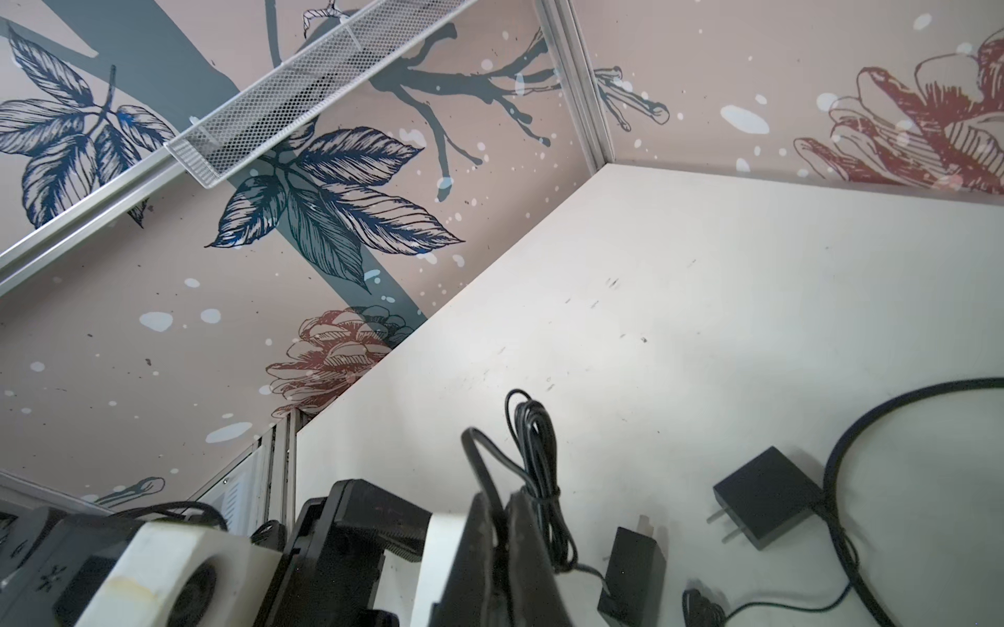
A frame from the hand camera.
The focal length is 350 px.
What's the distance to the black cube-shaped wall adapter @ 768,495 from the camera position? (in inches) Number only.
8.7

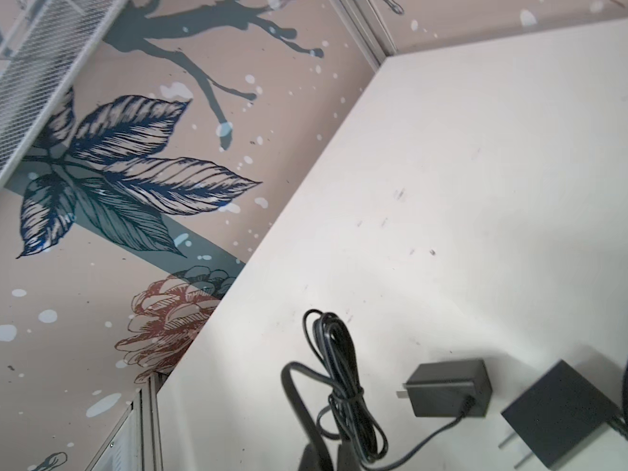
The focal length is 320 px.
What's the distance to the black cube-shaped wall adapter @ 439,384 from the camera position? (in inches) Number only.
8.9

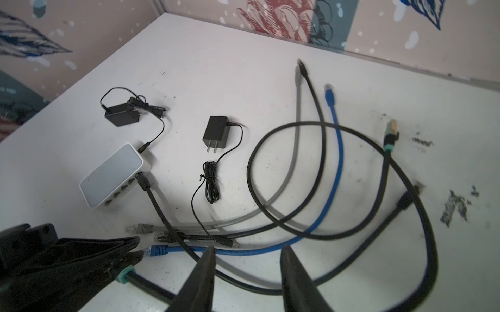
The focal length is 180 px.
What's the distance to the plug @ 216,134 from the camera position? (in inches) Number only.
11.8

